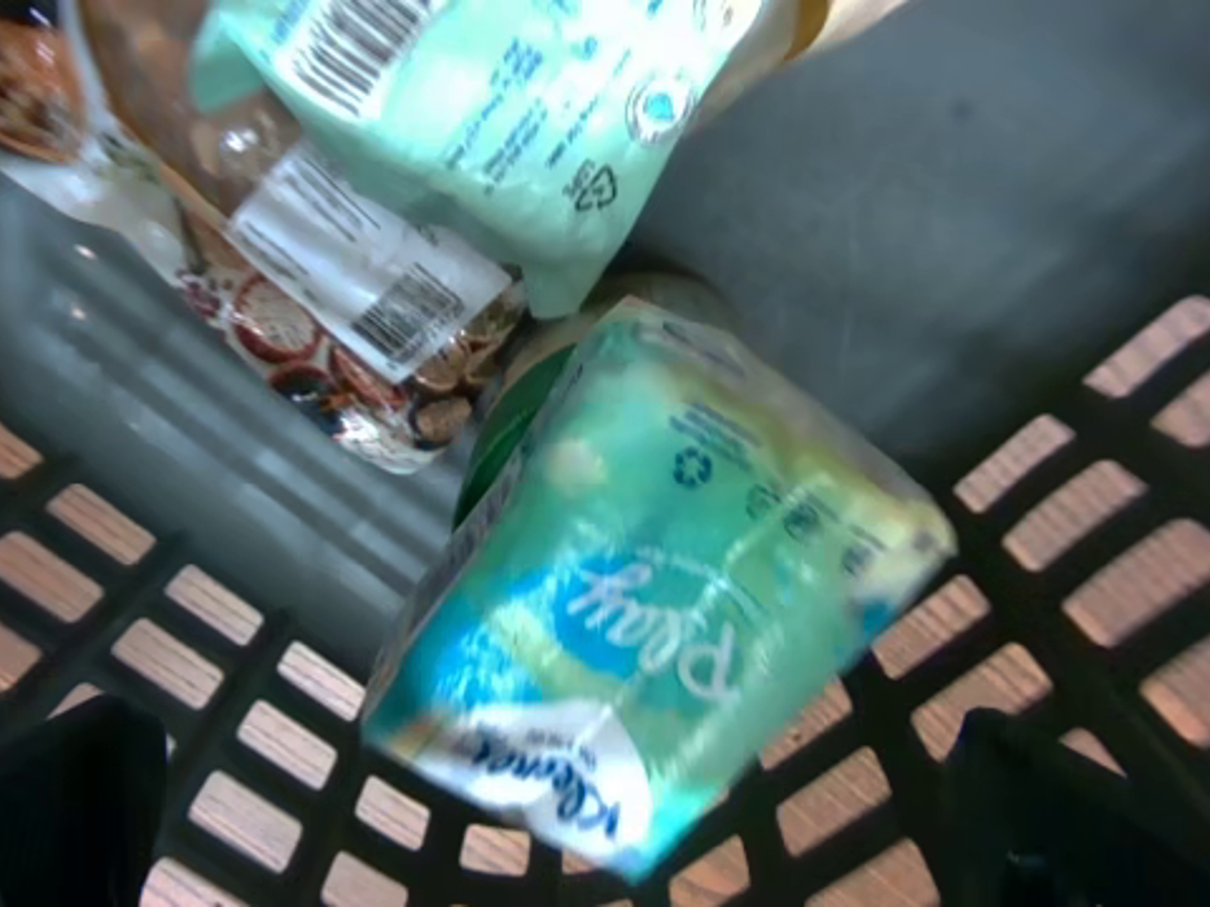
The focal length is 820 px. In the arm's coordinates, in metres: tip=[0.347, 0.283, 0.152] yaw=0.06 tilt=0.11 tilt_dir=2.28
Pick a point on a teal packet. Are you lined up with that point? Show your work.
Teal packet: pixel (697, 545)
Going straight down, the gripper lands at: (547, 661)
Error right in the image ≈ 0.018 m
Error up in the image ≈ 0.019 m
Image right, in the arm's axes = (cos(yaw), sin(yaw)) = (cos(0.06), sin(0.06)) = (0.998, 0.060)
Image up, in the arm's axes = (-sin(yaw), cos(yaw)) = (-0.060, 0.998)
Move = error right × image right + error up × image up = 0.018 × (0.998, 0.060) + 0.019 × (-0.060, 0.998) = (0.017, 0.020) m
Target = tip + move = (0.347, 0.283) + (0.017, 0.020) = (0.364, 0.303) m
Length of the move = √(0.017² + 0.020²) = 0.026 m
Lined up (within 0.02 m)? 0.026 ≥ 0.02, so no
